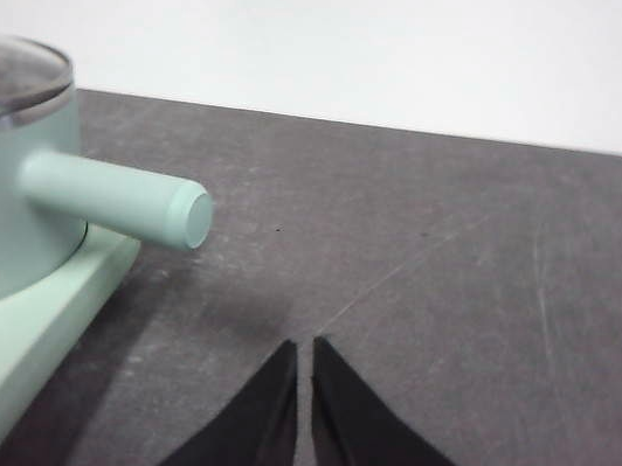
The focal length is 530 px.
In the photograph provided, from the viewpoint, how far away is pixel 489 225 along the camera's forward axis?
493 millimetres

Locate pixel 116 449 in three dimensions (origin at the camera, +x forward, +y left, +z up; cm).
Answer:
(25.1, 9.3, -10.3)

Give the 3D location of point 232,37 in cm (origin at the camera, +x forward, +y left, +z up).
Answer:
(68.5, 10.3, 25.4)

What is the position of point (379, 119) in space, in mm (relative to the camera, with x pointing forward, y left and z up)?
(716, -93, 154)

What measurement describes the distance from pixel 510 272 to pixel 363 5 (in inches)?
15.55

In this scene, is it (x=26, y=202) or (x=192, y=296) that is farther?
(x=192, y=296)

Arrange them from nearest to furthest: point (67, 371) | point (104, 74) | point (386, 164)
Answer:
1. point (67, 371)
2. point (386, 164)
3. point (104, 74)

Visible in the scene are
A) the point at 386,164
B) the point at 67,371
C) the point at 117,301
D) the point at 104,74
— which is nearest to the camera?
the point at 67,371

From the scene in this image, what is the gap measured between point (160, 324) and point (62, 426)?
8.6 centimetres

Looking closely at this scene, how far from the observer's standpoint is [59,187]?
0.233 meters

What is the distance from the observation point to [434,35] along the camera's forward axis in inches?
25.84

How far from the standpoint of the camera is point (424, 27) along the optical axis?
25.70 inches

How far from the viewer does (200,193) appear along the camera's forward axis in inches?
8.90

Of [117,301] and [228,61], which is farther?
[228,61]

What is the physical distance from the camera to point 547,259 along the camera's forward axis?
44.8 cm

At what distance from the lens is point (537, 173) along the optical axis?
0.622 meters

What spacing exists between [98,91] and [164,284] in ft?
1.573

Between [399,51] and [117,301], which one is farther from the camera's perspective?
[399,51]

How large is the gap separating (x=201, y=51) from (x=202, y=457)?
0.693m

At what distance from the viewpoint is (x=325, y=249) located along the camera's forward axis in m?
0.430

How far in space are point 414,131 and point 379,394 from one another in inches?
19.22

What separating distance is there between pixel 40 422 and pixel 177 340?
84 mm

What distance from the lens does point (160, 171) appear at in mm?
529
